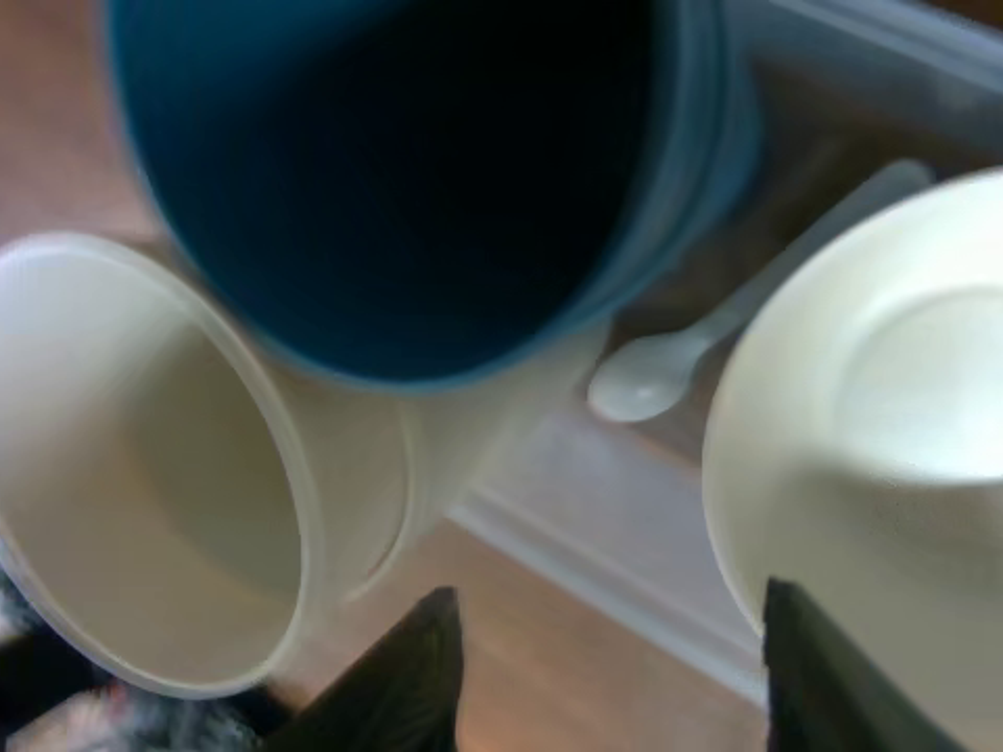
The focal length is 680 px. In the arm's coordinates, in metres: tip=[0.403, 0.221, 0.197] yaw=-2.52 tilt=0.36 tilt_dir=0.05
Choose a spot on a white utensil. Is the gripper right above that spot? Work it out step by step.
White utensil: at (640, 379)
Where the gripper would land: (715, 407)
Offset right in the image ≈ -0.047 m
Offset up in the image ≈ -0.017 m (measured parallel to the ground, though from here the point appears above the landing spot)
Image right, in the arm's axes = (cos(yaw), sin(yaw)) = (cos(-2.52), sin(-2.52)) = (-0.813, -0.582)
Image up, in the arm's axes = (-sin(yaw), cos(yaw)) = (0.582, -0.813)
Move = offset right × image right + offset up × image up = -0.047 × (-0.813, -0.582) + (-0.017) × (0.582, -0.813) = (0.028, 0.041) m
Goal = tip + move = (0.403, 0.221) + (0.028, 0.041) = (0.431, 0.262) m
Distance to move = √(0.028² + 0.041²) = 0.050 m
Lined up (within 0.02 m)? 0.050 ≥ 0.02, so no
